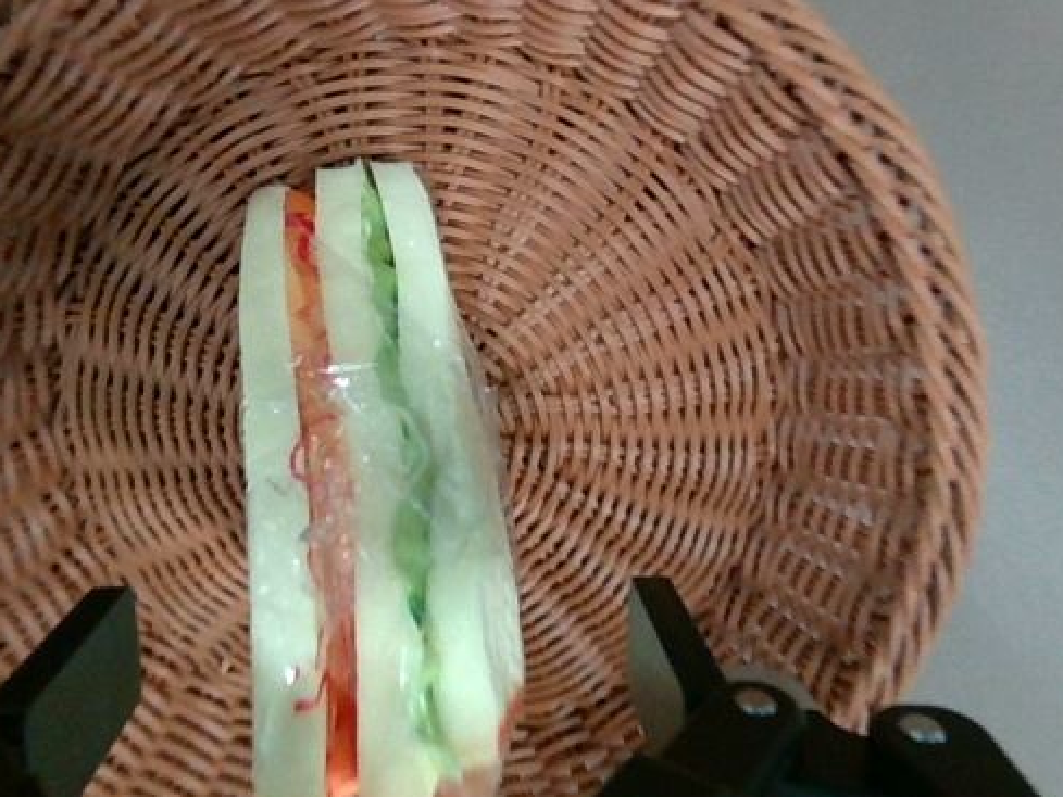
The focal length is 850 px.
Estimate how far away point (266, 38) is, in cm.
22.1
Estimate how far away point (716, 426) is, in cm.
25.4
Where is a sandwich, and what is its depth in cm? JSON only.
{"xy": [374, 526], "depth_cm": 16.4}
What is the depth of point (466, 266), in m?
0.242
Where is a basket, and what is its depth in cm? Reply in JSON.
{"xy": [718, 266], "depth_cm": 24.3}
